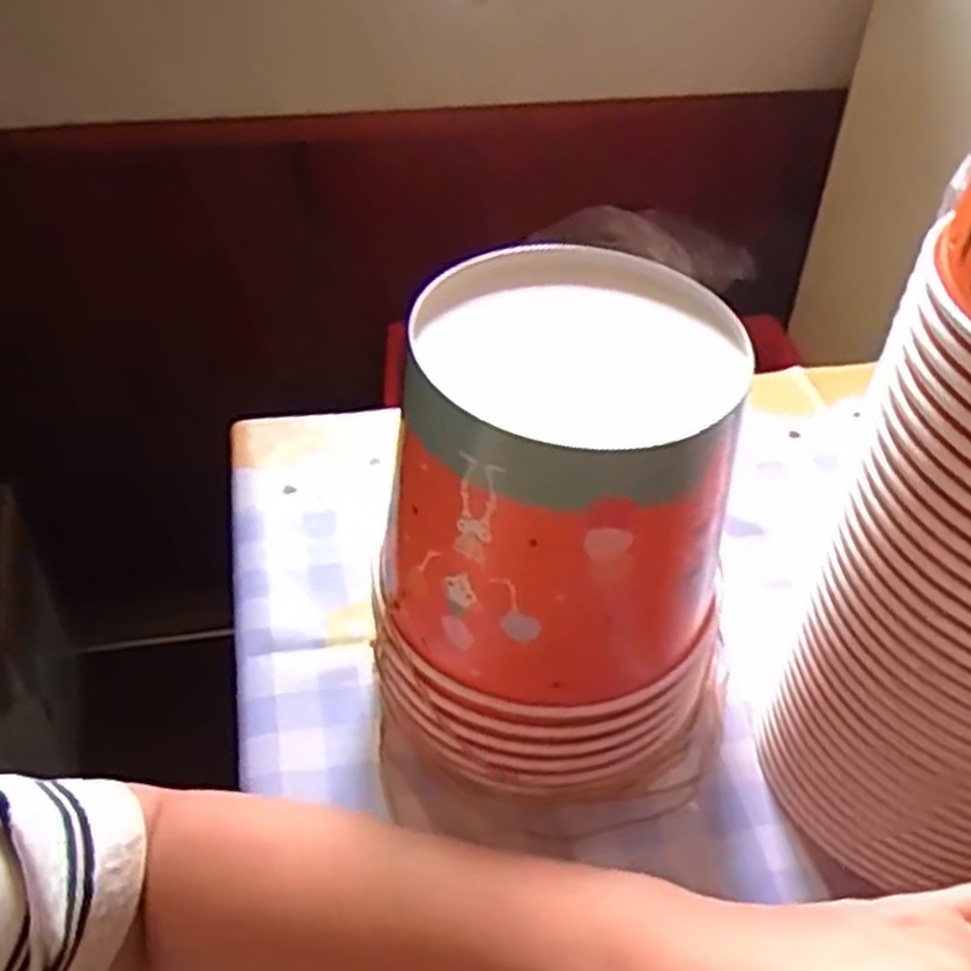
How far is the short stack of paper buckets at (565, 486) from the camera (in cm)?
42.8
